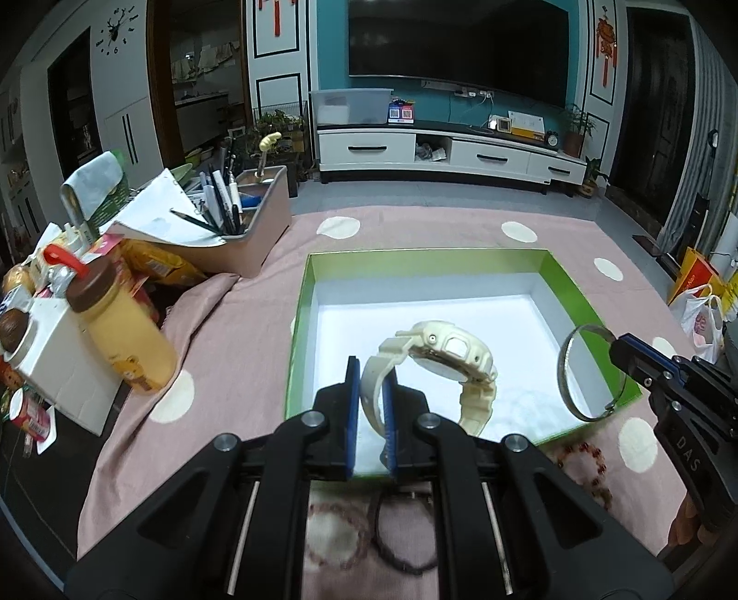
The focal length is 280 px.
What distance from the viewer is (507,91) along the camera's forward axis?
148.7 cm

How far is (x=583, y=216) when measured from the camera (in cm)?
158.4

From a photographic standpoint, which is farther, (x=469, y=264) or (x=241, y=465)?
(x=469, y=264)

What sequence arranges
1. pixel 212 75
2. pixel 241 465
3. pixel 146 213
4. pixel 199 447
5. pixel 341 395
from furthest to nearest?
pixel 212 75, pixel 146 213, pixel 199 447, pixel 341 395, pixel 241 465

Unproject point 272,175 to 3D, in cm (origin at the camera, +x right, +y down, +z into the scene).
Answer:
(-15.3, -18.7, 40.6)

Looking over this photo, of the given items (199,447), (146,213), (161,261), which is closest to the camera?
(199,447)

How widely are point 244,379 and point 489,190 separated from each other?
6.366 feet

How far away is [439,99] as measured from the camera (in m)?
1.635

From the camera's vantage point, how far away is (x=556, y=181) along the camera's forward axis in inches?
71.84

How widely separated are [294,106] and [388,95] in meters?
0.684

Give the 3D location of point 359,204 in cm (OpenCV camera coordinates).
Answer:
(-5.2, -49.4, 153.3)

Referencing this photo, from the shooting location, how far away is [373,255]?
28.1 cm

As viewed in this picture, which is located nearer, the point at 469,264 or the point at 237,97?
the point at 469,264

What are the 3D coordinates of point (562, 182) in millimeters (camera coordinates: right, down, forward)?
(1594, -909, 1813)

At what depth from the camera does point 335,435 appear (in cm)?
7.4

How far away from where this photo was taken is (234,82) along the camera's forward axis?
2599mm

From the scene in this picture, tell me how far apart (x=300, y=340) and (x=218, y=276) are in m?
0.194

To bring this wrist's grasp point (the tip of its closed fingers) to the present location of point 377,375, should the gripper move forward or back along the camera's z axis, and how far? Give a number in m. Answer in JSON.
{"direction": "back", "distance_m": 0.020}

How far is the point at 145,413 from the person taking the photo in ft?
0.653

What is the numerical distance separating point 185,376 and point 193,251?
0.158 m

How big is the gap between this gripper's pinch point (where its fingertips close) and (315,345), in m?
0.154

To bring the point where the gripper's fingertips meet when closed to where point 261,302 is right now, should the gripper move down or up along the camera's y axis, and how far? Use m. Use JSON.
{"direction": "up", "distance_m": 0.023}

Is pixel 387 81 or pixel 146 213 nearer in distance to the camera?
pixel 146 213

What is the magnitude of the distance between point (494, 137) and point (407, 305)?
1.774m

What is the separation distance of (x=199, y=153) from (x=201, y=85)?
126.9 cm

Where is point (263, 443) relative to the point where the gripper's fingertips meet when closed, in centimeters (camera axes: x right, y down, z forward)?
(-3.1, 0.9, -6.0)

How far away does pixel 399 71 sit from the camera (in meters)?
1.457
